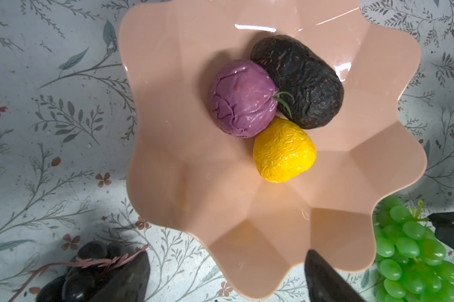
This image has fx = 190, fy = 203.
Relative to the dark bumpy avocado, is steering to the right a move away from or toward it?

toward

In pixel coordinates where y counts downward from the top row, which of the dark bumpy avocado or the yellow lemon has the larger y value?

the yellow lemon

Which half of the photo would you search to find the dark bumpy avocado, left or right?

right

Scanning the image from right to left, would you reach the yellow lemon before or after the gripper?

before

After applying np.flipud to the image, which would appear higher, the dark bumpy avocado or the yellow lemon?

the yellow lemon

